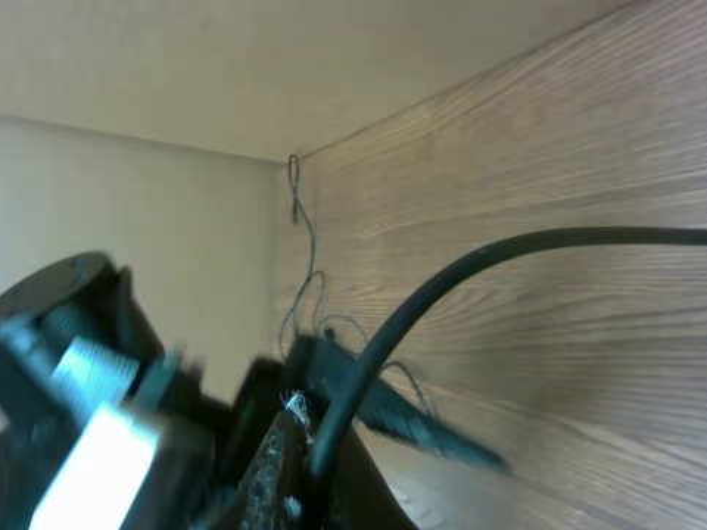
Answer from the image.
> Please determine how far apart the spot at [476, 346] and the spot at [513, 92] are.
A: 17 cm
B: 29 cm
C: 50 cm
B
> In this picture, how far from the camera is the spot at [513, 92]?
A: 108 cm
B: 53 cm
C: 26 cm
B
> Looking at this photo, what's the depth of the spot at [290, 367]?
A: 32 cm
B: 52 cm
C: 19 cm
C
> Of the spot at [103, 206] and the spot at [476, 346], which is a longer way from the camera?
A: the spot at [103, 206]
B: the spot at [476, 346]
A
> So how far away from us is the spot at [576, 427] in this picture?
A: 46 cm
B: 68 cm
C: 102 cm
A
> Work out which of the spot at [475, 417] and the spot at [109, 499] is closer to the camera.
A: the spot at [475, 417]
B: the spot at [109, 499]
B
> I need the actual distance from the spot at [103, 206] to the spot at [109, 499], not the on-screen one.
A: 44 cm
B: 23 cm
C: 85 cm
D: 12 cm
C
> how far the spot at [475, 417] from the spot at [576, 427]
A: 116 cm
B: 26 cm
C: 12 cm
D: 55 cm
C
